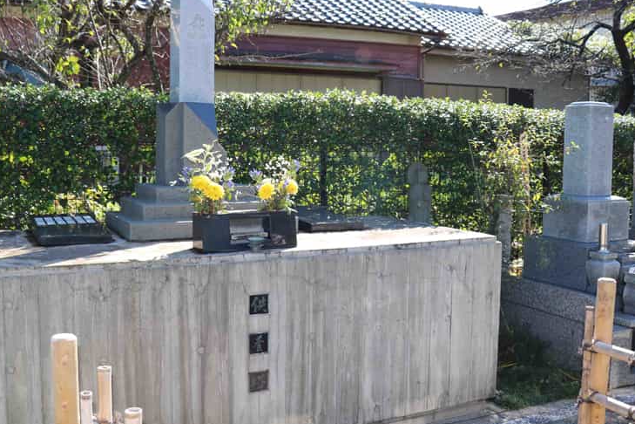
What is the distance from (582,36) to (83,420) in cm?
1452

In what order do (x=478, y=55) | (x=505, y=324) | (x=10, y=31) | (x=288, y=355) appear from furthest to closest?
1. (x=478, y=55)
2. (x=10, y=31)
3. (x=505, y=324)
4. (x=288, y=355)

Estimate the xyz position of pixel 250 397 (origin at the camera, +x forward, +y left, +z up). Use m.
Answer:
(4.23, 0.42, -1.16)

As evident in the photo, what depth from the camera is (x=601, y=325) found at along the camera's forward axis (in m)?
3.33

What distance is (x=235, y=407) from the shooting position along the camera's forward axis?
13.7 feet

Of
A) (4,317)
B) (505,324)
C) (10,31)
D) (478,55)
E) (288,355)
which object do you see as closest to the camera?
(4,317)

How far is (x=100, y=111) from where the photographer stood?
5296 mm

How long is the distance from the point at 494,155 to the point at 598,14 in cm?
1173

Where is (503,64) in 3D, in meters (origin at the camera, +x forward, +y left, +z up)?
(14.76, -4.09, 3.26)

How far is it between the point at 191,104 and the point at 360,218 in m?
1.79

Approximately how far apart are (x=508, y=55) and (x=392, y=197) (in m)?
8.71

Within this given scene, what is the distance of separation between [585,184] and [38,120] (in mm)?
4850

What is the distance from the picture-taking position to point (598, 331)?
11.0 ft

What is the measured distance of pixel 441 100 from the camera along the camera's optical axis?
282 inches

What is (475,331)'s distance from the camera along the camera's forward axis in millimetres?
5062

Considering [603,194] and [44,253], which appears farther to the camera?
[603,194]

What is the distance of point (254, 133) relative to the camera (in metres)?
5.96

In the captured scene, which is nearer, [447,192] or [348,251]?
[348,251]

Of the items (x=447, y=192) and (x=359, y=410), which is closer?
(x=359, y=410)

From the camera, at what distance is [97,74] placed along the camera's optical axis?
25.5 feet

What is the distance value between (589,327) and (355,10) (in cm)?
1080

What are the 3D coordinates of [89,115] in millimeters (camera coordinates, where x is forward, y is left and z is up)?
(5245, 1815, 765)

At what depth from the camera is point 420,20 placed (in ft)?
43.8
